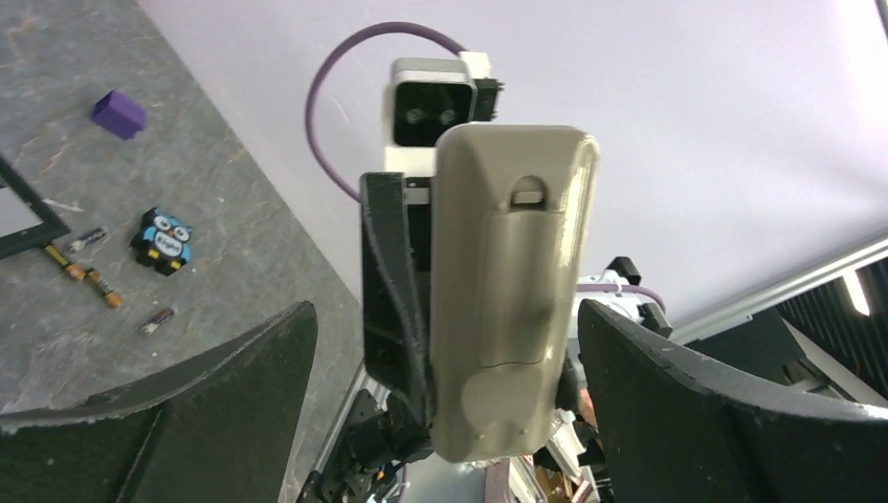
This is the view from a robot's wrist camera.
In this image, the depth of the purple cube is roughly 19.8 inches.
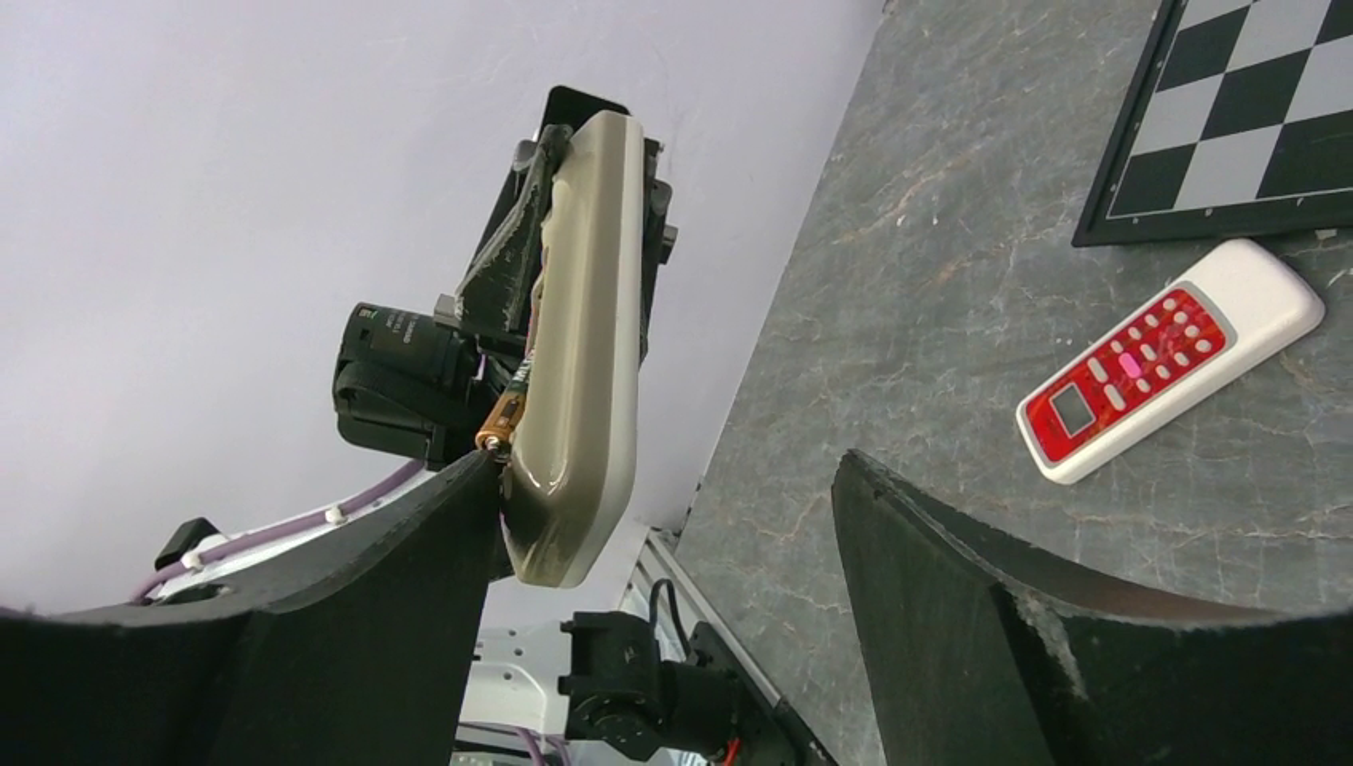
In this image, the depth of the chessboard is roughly 12.3 inches.
